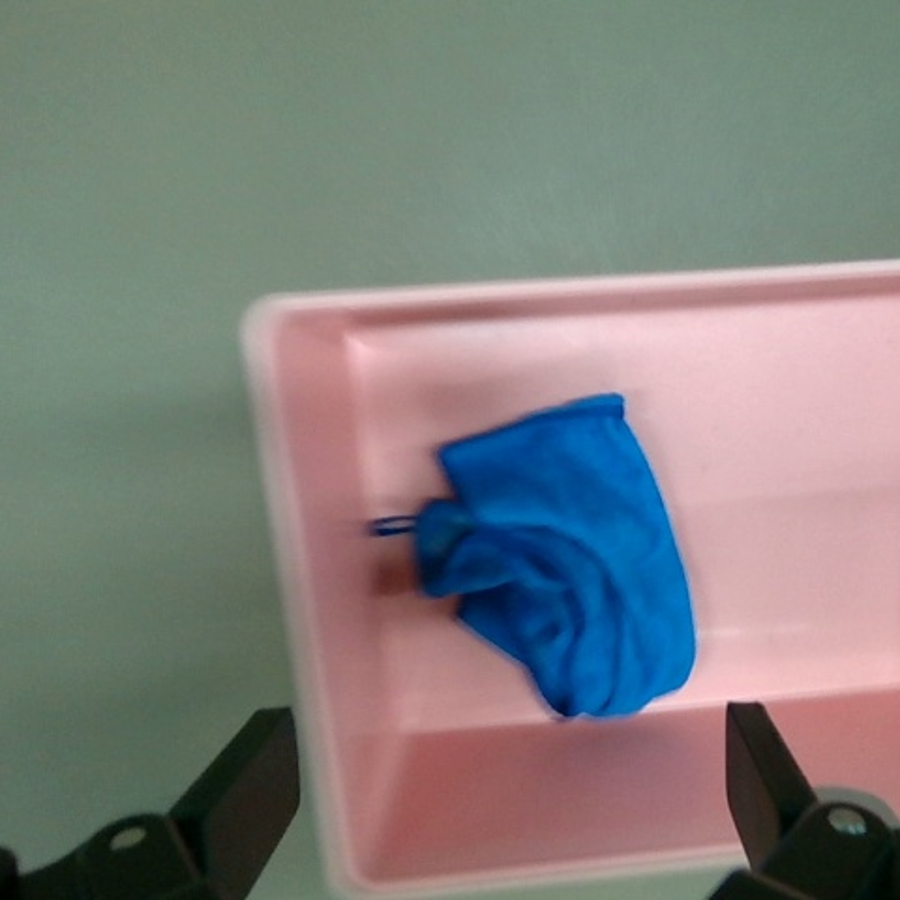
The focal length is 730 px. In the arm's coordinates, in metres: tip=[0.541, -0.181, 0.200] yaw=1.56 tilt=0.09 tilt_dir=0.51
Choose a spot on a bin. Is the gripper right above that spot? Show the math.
Bin: pixel (835, 432)
Spot straight below the gripper: (514, 506)
Gap right in the picture ≈ 0.164 m
Gap up in the picture ≈ 0.027 m
Picture right, in the arm's axes = (cos(yaw), sin(yaw)) = (cos(1.56), sin(1.56)) = (0.011, 1.000)
Picture up, in the arm's axes = (-sin(yaw), cos(yaw)) = (-1.000, 0.011)
Move = gap right × picture right + gap up × picture up = 0.164 × (0.011, 1.000) + 0.027 × (-1.000, 0.011) = (-0.025, 0.164) m
New position = tip + move = (0.541, -0.181) + (-0.025, 0.164) = (0.516, -0.017) m
Length of the move = √((-0.025)² + 0.164²) = 0.166 m
Lined up (within 0.02 m)? 0.166 ≥ 0.02, so no
